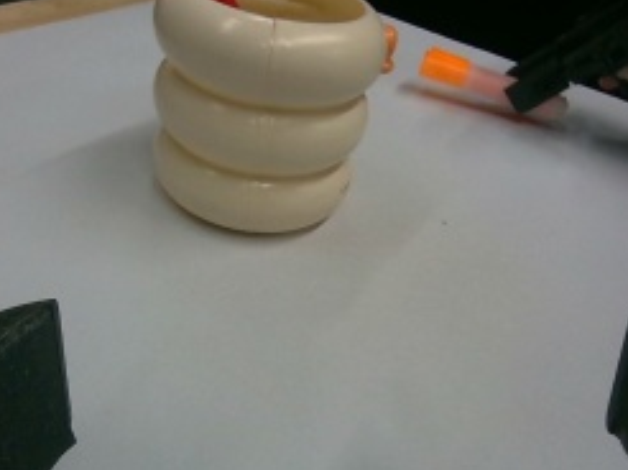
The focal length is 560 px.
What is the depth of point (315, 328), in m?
0.236
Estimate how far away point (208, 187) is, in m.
0.256
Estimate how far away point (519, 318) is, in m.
0.263
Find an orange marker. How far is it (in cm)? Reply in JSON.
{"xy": [450, 67], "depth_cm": 41.9}
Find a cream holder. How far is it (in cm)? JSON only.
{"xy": [269, 70], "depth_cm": 21.4}
